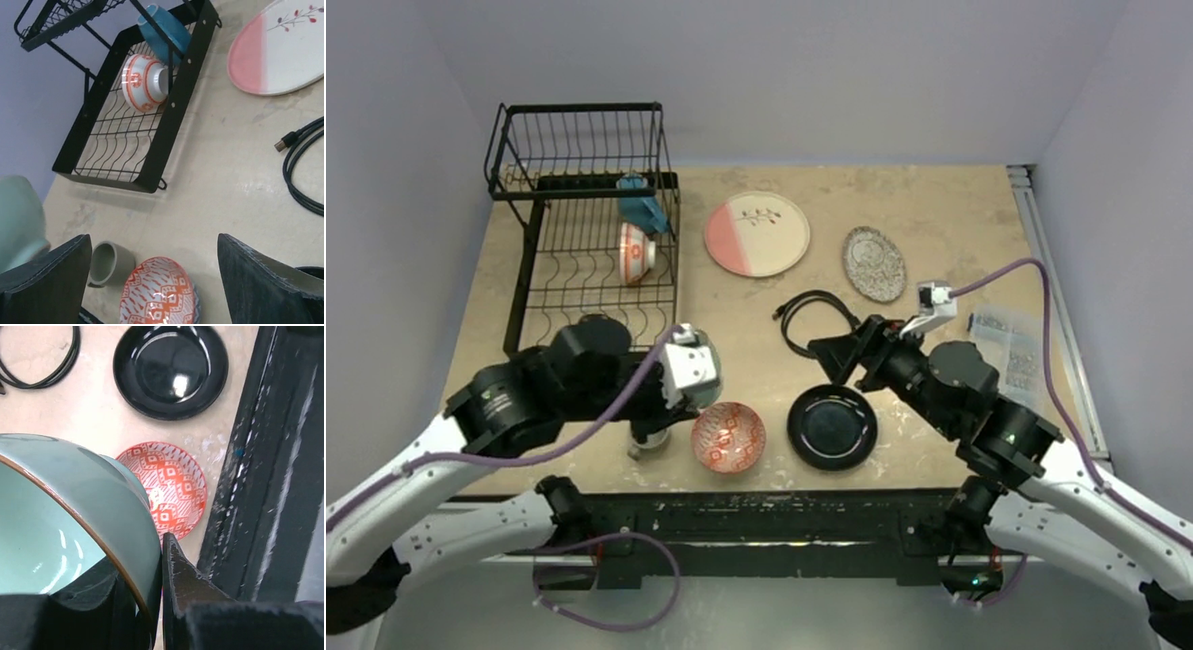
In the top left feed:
the red-and-white dish @ 144,81 span across (cm)	8.4
the red-and-white dish @ 144,81 depth estimate (cm)	52.8
